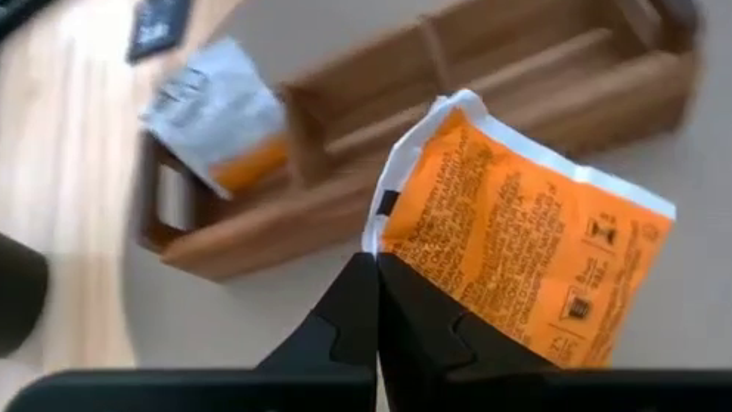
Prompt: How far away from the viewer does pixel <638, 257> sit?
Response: approximately 0.119 m

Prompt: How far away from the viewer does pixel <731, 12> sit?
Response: approximately 0.217 m

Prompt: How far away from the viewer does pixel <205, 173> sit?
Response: approximately 0.264 m

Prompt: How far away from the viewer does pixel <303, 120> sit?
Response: approximately 0.246 m

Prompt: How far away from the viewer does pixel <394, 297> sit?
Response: approximately 0.082 m

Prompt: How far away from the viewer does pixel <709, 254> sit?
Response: approximately 0.188 m

